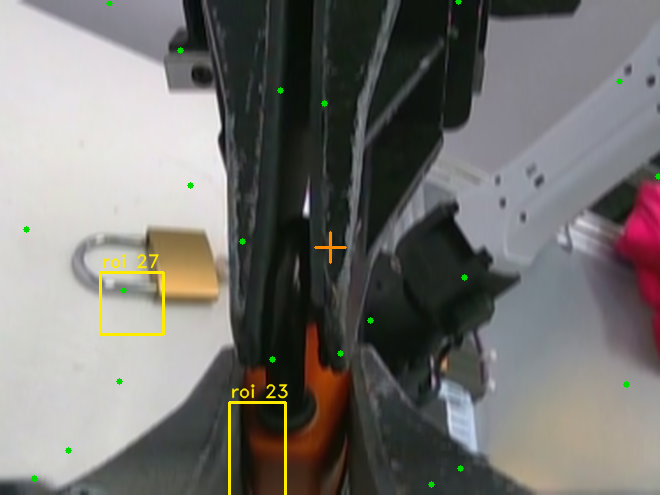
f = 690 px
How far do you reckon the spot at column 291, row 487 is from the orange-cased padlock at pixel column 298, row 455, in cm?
0.8 cm
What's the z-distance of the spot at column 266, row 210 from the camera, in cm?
11.0 cm
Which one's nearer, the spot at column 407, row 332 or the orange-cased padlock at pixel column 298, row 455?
The orange-cased padlock at pixel column 298, row 455
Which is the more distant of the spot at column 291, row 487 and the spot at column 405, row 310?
The spot at column 405, row 310
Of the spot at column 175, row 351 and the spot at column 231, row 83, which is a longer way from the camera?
The spot at column 175, row 351
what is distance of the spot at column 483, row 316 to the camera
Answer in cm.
52.7 cm
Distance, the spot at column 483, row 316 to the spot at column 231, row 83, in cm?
44.1 cm
